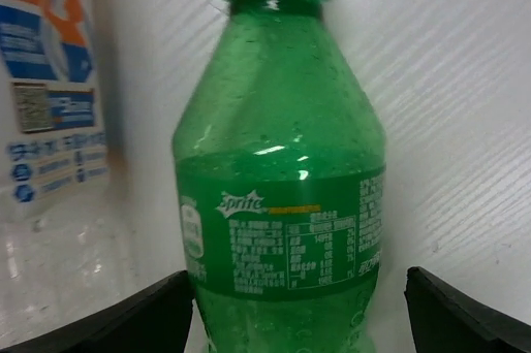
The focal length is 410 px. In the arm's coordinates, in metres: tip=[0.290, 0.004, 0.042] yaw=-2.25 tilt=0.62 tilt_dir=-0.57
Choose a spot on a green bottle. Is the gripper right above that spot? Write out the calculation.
Green bottle: at (281, 233)
Going straight down, the gripper lands at: (299, 278)
Offset right in the picture ≈ 0.000 m
Offset up in the picture ≈ 0.028 m
Picture right, in the arm's axes = (cos(yaw), sin(yaw)) = (cos(-2.25), sin(-2.25)) = (-0.628, -0.778)
Picture up, in the arm's axes = (-sin(yaw), cos(yaw)) = (0.778, -0.628)
Move = offset right * picture right + offset up * picture up = 0.000 * (-0.628, -0.778) + 0.028 * (0.778, -0.628) = (0.022, -0.018) m
Goal = tip + move = (0.290, 0.004) + (0.022, -0.018) = (0.312, -0.014) m
Distance to move = sqrt(0.022^2 + (-0.018)^2) = 0.028 m
Lined up (within 0.02 m)? 0.028 >= 0.02, so no
